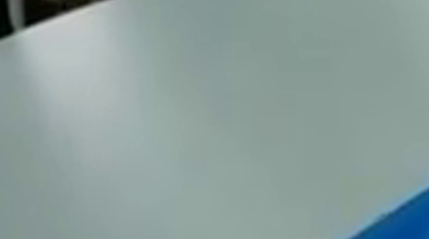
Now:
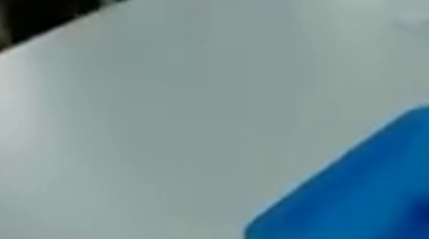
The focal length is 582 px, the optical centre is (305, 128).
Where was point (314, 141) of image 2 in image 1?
[407, 144]
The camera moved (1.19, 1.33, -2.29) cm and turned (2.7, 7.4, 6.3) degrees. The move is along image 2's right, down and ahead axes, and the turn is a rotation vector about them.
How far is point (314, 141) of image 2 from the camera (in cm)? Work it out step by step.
Match in image 1: (407, 144)
Lens distortion: small
Corrected for the turn = (407, 144) rotated by (-2.7, -7.4, -6.3) degrees = (334, 164)
Shift in y = 164 − 141 = 23 px
Pixels from centre = 164 − 128 = 36 px
Depth = (focal length × move down − pixels from centre × move ahead) / shift = (582 × 1.33 − 36 × (-2.29)) / 23 = (774.06 − (-82.44)) / 23 = 856.5 / 23 = 37.2 cm
